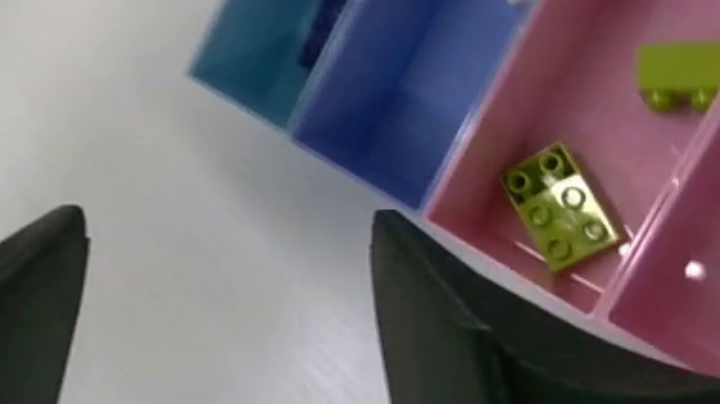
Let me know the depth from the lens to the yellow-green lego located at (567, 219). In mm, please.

315 millimetres

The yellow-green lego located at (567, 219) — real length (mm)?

49 millimetres

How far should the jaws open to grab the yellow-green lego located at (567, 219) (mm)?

31 millimetres

